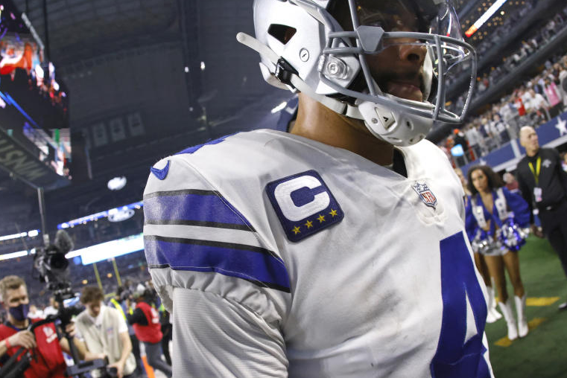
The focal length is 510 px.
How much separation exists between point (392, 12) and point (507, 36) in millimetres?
22982

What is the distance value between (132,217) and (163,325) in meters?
24.6

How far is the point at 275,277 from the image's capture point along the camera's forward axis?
0.87m

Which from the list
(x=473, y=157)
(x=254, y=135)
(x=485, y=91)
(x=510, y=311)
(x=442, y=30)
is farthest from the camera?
(x=485, y=91)

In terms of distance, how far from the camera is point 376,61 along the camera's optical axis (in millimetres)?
1117

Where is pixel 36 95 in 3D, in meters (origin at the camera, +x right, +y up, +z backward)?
(-5.39, 2.04, -10.52)

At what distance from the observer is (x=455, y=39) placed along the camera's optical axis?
120 cm

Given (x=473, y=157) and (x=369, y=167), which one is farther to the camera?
(x=473, y=157)

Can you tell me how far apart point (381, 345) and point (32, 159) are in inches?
494

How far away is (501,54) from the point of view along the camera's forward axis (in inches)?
899

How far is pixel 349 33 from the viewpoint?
107 cm

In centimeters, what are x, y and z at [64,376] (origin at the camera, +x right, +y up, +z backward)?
(-159, -136, -354)

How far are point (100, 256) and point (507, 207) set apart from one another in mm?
28867

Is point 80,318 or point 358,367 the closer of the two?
point 358,367

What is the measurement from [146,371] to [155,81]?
15924 mm

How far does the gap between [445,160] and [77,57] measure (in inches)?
831

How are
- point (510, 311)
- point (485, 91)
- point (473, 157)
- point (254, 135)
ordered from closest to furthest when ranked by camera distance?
point (254, 135) → point (510, 311) → point (473, 157) → point (485, 91)

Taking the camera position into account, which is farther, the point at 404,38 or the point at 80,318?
the point at 80,318

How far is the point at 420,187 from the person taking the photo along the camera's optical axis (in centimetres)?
117

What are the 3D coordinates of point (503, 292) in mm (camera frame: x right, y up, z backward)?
(2164, -1026, -5341)

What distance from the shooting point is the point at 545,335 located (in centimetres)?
494

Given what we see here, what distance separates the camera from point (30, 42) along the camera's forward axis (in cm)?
1010

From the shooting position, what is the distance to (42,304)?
2951cm
